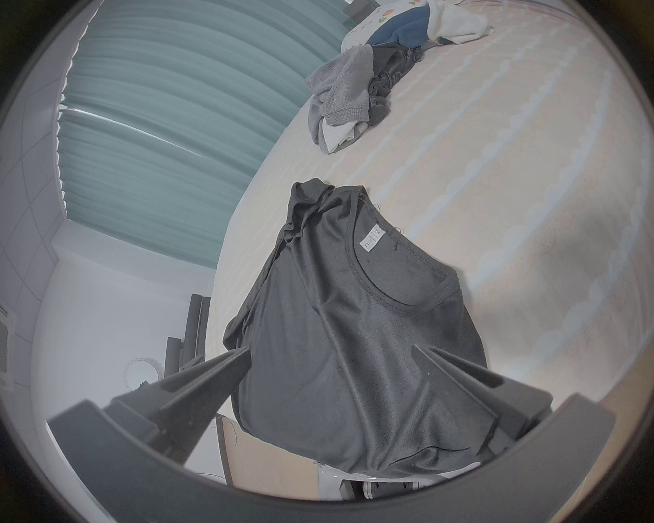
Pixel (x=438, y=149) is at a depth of 0.164 meters.
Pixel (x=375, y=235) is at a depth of 0.206 meters.
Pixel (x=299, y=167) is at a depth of 0.479 meters.
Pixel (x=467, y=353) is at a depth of 0.099 meters.
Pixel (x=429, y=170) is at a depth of 0.169 meters.
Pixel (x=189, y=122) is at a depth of 0.956 meters.
